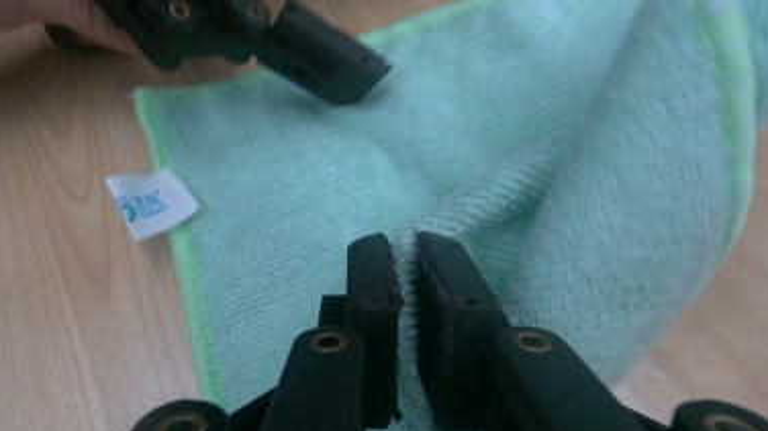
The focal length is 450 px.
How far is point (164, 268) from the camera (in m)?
0.15
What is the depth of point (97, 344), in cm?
14.4
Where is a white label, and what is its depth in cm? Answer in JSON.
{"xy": [152, 205], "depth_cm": 15.5}
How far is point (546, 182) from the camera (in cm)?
10.8
